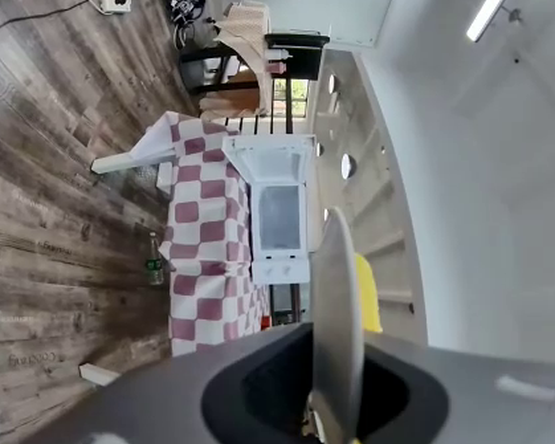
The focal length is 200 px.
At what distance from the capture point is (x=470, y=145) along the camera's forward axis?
1965 mm

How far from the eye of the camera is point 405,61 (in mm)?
2418

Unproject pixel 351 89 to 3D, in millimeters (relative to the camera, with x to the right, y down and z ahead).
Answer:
(1866, -3583, 4518)

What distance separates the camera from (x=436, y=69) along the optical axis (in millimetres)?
2412

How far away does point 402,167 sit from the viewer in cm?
189.1

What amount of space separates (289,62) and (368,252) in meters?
5.437

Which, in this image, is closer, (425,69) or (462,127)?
(462,127)

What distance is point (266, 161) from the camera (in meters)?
0.603

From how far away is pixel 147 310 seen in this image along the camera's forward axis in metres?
1.135

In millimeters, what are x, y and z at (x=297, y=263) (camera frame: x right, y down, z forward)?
(82, 175, 832)

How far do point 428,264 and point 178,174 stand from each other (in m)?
2.100

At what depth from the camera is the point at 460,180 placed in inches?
72.06

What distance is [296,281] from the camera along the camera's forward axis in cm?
82.8

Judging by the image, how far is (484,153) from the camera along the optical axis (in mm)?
1891

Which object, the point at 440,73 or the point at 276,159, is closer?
the point at 276,159

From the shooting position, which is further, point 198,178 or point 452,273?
point 452,273

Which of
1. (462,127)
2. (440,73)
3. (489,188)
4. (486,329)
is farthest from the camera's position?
(440,73)

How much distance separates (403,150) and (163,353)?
9.714ft

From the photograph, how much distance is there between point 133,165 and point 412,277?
232.7 cm

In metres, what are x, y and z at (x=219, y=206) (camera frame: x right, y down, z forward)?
(-0.191, -0.052, 0.652)

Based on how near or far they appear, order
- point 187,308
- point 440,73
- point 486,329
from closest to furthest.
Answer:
point 187,308 → point 486,329 → point 440,73

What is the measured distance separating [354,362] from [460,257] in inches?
96.55

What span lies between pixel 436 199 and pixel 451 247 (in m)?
0.557
